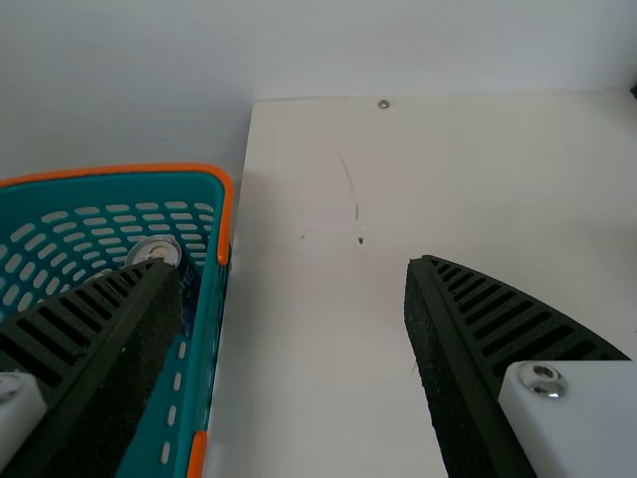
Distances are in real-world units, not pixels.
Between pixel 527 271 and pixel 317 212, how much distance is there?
0.212 m

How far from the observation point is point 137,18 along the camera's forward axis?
43.0 centimetres

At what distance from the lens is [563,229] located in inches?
15.19

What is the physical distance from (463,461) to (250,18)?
0.467 meters

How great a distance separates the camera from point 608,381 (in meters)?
0.066

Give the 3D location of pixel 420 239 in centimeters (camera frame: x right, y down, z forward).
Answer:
(10.2, 0.6, 38.8)

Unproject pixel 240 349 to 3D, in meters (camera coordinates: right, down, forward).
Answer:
(-0.068, 0.101, 0.337)

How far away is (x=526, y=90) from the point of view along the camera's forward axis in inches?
19.71

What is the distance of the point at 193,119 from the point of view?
0.542m

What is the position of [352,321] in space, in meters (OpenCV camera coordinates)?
(0.030, 0.078, 0.346)

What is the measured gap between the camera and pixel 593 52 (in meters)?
0.458

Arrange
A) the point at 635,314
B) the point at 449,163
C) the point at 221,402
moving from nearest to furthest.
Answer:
the point at 221,402
the point at 635,314
the point at 449,163

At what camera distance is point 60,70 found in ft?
1.577

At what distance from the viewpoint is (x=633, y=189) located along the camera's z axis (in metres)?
0.408

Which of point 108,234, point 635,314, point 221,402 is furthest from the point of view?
point 108,234

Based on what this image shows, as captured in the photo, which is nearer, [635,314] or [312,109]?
[635,314]

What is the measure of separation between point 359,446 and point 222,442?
10.6 cm

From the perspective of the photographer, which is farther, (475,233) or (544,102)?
(544,102)

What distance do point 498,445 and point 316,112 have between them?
47.7cm

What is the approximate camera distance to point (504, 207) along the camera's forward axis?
40.4 centimetres

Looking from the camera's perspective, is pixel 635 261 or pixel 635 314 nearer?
pixel 635 314

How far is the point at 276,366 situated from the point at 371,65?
1.202ft

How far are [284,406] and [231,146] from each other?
39.7cm
